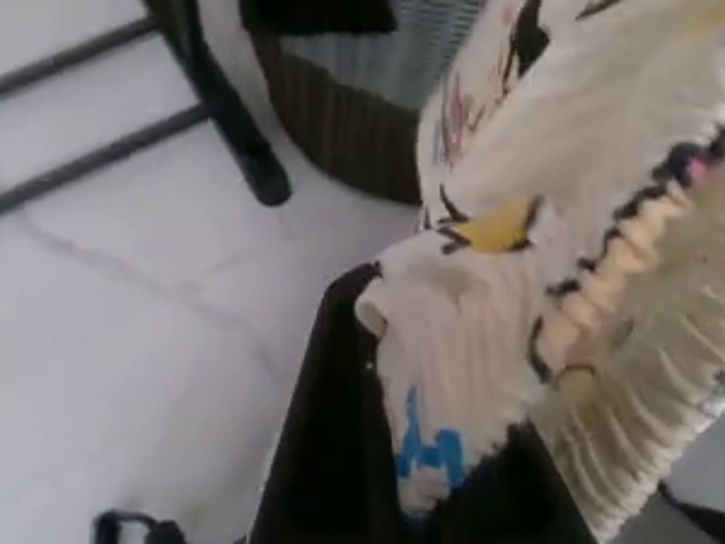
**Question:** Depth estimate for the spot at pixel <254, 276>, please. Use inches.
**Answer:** 32.4

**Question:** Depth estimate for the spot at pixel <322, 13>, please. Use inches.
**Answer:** 21.9

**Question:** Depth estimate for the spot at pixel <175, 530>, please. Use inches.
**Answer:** 20.2

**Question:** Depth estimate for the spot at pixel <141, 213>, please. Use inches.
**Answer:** 33.3

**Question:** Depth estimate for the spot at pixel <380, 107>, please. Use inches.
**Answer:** 28.3

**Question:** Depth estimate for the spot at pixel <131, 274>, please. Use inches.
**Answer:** 32.1

